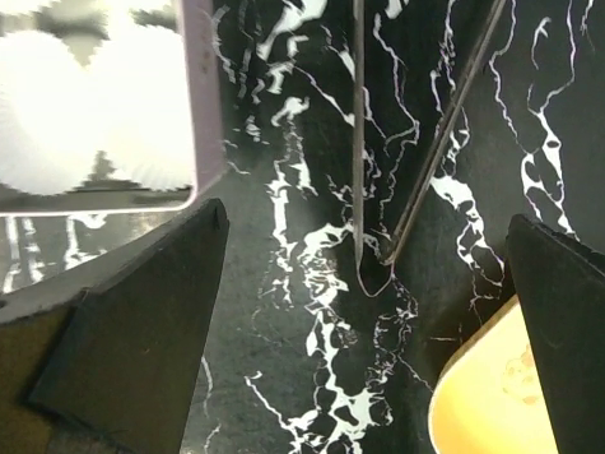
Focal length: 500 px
[request] How far are the pincers' tips from the paper cup near x=29, y=111, in centimeters?
[reply] 19.7
